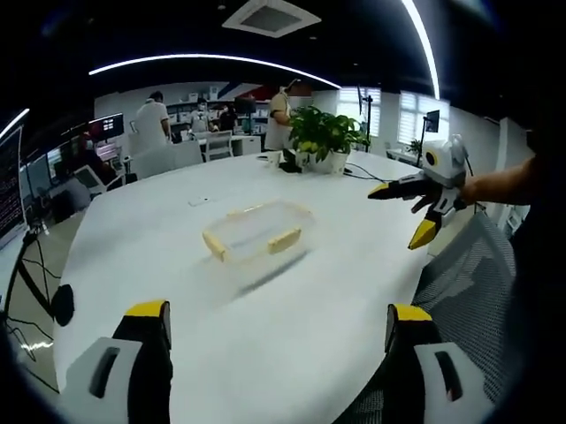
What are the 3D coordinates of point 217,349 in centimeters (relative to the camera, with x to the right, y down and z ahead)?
(-7.4, 15.6, 17.5)

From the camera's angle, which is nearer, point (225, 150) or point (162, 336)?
point (162, 336)

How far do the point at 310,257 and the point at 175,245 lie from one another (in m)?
0.278

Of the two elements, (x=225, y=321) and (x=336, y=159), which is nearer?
(x=225, y=321)

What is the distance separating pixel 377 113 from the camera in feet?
14.650

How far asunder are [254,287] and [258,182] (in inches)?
19.90

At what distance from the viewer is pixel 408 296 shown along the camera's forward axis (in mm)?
239

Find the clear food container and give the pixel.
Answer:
(255,234)

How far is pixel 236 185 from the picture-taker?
672mm

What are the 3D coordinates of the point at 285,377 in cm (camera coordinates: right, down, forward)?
(0.6, 17.3, 14.9)

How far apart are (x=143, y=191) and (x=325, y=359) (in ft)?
2.819

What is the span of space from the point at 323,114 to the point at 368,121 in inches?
64.79

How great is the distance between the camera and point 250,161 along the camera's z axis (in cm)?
107.7

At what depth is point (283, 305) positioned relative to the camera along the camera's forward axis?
0.242m

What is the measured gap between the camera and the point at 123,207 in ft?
1.689

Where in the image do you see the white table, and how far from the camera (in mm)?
(265,318), 222 mm

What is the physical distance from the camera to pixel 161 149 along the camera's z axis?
90.8cm

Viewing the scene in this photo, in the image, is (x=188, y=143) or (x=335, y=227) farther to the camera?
(x=188, y=143)

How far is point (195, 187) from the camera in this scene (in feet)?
2.173
